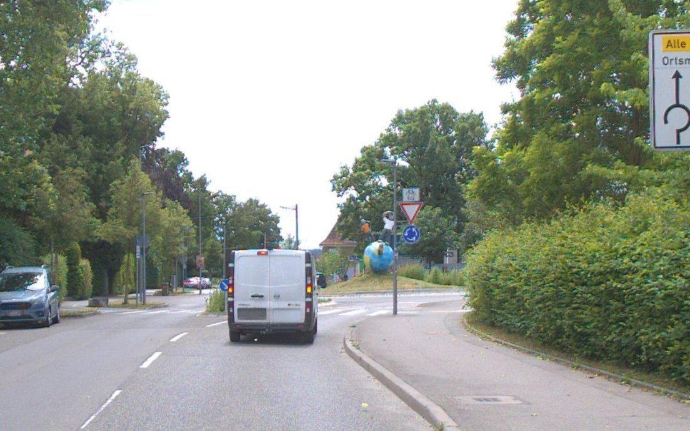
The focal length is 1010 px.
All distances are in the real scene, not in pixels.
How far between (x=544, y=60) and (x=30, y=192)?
91.5 feet

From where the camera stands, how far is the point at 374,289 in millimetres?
56343

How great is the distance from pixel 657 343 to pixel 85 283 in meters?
48.9

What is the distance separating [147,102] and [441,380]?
200ft

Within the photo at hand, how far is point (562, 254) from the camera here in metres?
17.1

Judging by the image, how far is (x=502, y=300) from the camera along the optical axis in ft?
74.0

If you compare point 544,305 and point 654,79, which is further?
point 544,305

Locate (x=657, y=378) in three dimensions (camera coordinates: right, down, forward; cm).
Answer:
(397, 198, 1299)

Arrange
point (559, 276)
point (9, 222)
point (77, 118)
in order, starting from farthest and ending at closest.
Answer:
point (77, 118) → point (9, 222) → point (559, 276)

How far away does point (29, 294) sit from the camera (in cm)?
2847

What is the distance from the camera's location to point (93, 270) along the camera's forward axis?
6823cm

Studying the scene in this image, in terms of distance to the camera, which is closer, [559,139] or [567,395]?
[567,395]

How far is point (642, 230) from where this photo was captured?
14.3 m

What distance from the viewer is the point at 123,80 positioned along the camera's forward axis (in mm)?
73271

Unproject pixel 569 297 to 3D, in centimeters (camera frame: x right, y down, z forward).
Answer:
(352, 123, 1602)

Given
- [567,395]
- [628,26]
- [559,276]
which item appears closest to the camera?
[567,395]

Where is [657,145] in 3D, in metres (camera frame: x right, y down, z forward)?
(3.99, -0.84, 13.21)

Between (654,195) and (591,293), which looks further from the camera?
(654,195)

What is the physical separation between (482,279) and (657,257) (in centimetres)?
1134

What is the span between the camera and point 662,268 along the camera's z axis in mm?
12215

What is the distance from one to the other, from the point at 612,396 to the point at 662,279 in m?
1.62

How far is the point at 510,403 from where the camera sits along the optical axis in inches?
429

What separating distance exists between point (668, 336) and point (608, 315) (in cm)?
219
